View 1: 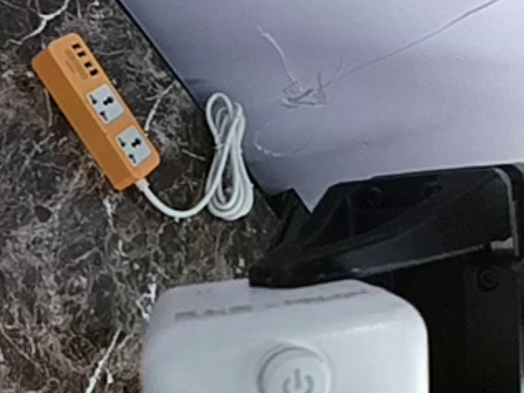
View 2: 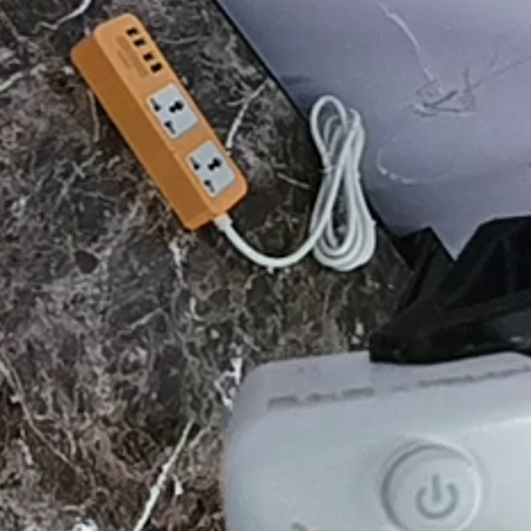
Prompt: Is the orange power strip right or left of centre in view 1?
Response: left

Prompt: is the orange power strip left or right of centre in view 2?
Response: left

